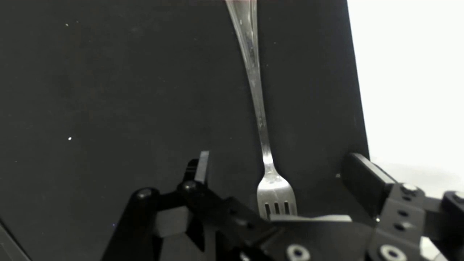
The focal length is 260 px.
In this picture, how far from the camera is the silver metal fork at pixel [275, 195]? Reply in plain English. I'd say 181 millimetres.
